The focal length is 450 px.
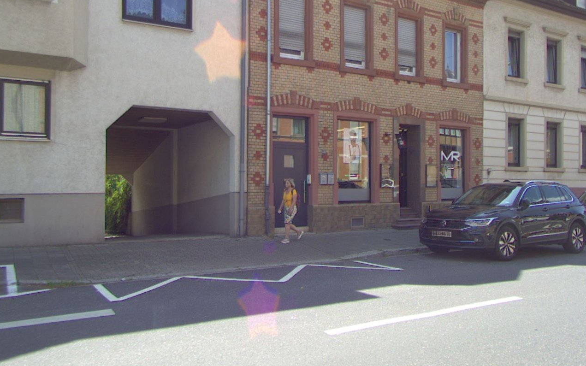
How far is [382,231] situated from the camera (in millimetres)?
13685

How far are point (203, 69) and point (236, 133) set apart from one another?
5.76ft

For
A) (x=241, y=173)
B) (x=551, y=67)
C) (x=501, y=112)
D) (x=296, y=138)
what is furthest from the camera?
(x=551, y=67)

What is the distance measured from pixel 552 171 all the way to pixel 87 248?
1790 cm

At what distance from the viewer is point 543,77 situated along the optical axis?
19.7 metres

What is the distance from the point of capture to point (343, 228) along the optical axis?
13571 mm

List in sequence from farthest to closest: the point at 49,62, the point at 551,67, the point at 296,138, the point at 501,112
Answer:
the point at 551,67
the point at 501,112
the point at 296,138
the point at 49,62

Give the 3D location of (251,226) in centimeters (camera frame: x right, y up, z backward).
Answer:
(-112, -110, -1194)

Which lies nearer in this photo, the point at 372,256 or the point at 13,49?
the point at 13,49

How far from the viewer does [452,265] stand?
30.0 ft

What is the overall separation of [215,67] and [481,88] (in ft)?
33.8

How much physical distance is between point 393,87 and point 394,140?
1.74m

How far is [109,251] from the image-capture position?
30.1 ft

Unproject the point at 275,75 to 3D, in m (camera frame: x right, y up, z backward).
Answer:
(-0.48, 2.82, -12.26)

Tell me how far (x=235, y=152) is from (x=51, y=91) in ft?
14.9

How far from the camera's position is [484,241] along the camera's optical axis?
31.0 ft

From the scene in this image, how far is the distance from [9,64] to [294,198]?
695cm

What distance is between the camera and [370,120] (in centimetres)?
1415

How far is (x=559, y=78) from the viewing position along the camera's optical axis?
19427 millimetres

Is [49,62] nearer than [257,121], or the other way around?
[49,62]

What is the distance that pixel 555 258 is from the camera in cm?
1034

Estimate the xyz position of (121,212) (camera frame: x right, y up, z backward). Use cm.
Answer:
(-856, -141, -2205)

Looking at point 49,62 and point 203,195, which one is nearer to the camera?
point 49,62
